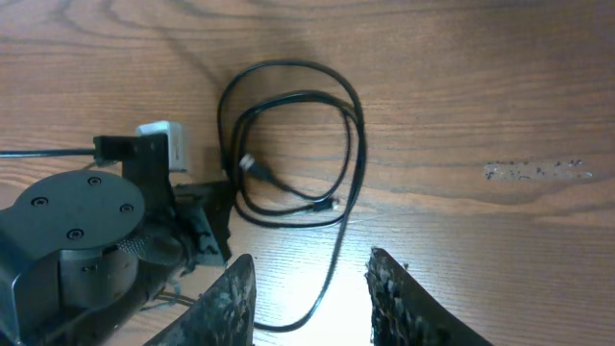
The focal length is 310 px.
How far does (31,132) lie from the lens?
18.46 inches

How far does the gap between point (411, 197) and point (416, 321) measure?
0.843 ft

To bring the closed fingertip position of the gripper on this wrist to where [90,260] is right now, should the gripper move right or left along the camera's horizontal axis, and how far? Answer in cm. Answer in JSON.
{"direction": "left", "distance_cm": 10.6}

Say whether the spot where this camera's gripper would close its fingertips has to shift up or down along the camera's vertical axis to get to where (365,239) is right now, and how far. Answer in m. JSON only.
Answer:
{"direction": "down", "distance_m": 0.036}

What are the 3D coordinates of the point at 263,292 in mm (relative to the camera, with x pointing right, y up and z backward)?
(-48, -141, -363)

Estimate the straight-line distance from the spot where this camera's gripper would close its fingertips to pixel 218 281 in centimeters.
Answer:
2.8

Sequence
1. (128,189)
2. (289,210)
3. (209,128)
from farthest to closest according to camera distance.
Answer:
(209,128), (289,210), (128,189)

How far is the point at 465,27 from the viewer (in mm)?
288

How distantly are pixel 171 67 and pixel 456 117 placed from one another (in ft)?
1.09

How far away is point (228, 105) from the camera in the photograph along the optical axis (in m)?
0.37

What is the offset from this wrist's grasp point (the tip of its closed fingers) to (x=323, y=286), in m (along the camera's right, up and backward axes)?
(0.021, -0.091, -0.247)

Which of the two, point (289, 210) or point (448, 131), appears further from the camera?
point (289, 210)

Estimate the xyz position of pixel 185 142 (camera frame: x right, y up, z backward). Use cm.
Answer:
(-10.5, 2.6, -27.6)

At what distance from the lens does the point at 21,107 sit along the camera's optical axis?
1.549ft

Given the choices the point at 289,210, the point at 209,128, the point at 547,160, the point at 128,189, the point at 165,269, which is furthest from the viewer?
the point at 209,128

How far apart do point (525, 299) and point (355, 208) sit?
17.5 cm

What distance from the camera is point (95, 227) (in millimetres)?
160

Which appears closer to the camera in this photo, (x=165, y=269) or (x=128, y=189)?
(x=128, y=189)

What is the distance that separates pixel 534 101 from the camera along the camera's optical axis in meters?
0.27

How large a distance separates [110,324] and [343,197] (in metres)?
0.22

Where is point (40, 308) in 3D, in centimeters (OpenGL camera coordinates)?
(-12.6, -6.5, -14.7)

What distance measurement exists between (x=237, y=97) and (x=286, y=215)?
0.15 meters

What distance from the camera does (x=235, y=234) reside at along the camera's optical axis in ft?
1.22

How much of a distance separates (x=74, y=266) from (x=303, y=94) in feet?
0.83

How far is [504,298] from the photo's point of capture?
0.945 feet

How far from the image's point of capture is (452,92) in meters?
0.29

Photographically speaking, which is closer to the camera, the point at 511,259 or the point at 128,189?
the point at 128,189
